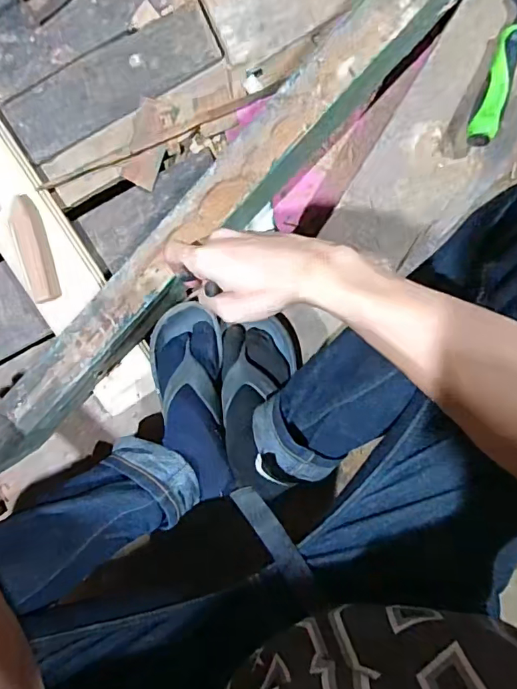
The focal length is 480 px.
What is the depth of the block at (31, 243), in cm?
65.5
